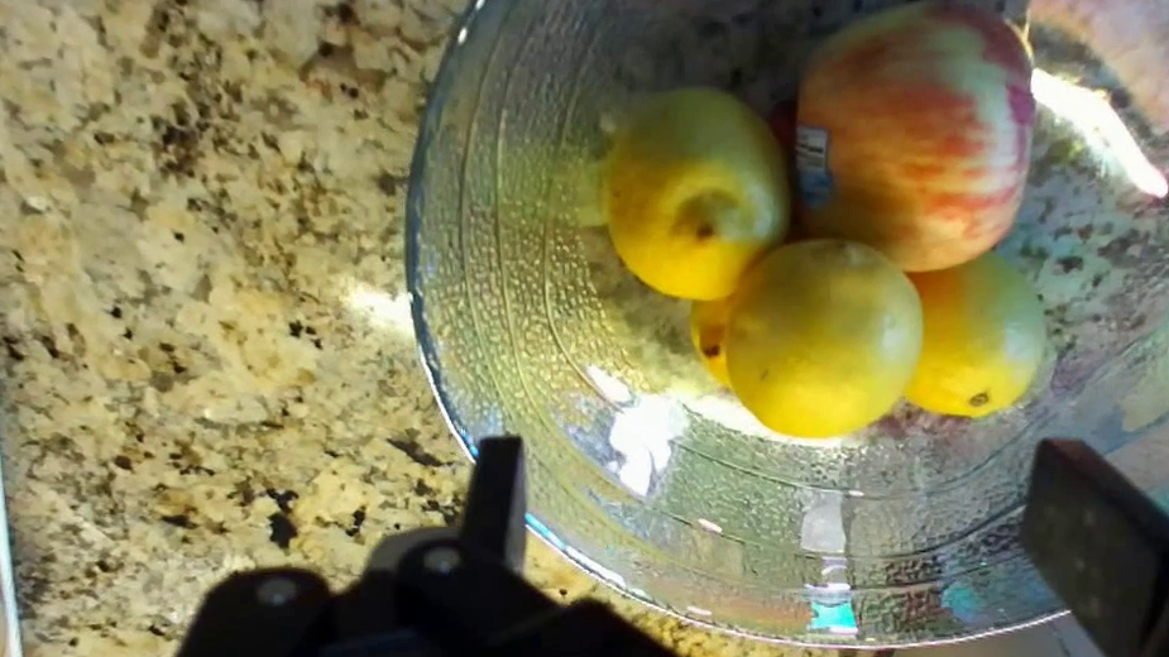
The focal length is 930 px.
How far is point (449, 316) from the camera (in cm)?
28.7
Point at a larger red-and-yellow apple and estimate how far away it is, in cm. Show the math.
Location: (913, 96)
Opposite edges: (798, 127), (1029, 143)
Size in the image = √((1029 − 798)² + (143 − 127)²) = 232 px
True size ≈ 6.6 cm
Depth = focal length × true size ÷ size in the image = 930 × 6.6 ÷ 232 = 26.5 cm
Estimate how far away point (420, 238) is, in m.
0.263
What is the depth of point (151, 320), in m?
0.395
